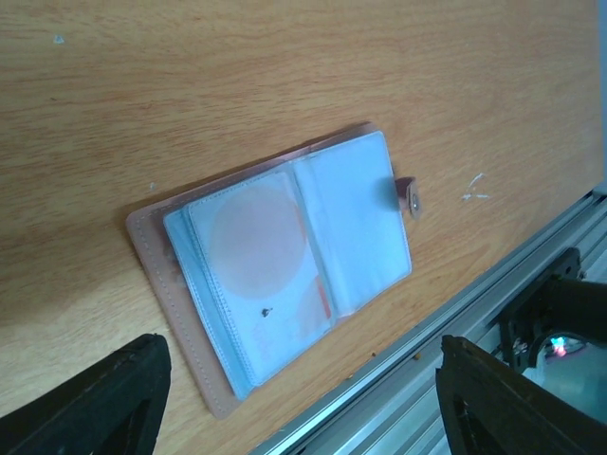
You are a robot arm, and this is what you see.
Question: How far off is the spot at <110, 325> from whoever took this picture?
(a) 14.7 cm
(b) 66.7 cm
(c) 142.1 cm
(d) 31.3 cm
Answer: a

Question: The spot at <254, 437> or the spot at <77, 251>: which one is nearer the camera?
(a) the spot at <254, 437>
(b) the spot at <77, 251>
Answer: b

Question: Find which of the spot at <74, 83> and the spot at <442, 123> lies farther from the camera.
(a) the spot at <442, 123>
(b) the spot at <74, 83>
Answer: a

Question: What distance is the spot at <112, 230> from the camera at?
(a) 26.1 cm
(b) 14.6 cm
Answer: b

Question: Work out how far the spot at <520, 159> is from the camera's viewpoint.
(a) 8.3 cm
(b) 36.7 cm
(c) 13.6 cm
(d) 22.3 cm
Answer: b

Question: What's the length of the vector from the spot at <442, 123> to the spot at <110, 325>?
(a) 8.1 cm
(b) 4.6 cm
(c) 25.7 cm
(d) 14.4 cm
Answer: c

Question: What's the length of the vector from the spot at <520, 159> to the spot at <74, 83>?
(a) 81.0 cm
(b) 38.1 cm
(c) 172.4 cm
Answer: b

